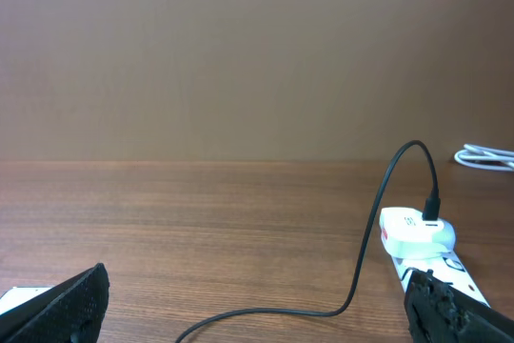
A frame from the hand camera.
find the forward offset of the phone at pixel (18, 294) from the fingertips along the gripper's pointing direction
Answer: 176 mm
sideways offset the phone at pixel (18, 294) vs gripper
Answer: 264 mm to the left
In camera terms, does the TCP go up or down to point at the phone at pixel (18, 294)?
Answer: down
